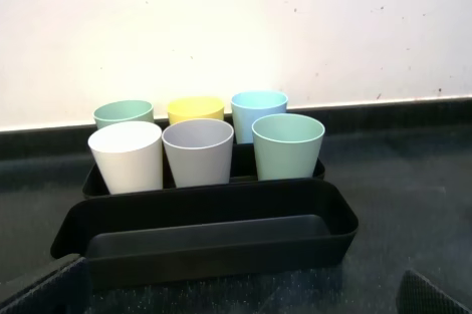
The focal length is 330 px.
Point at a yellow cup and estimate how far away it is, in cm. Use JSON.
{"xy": [181, 111], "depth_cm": 40.6}
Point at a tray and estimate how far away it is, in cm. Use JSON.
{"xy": [272, 226], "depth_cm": 33.9}
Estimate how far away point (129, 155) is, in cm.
31.4
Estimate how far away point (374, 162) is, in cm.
45.1
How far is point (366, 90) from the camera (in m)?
0.500
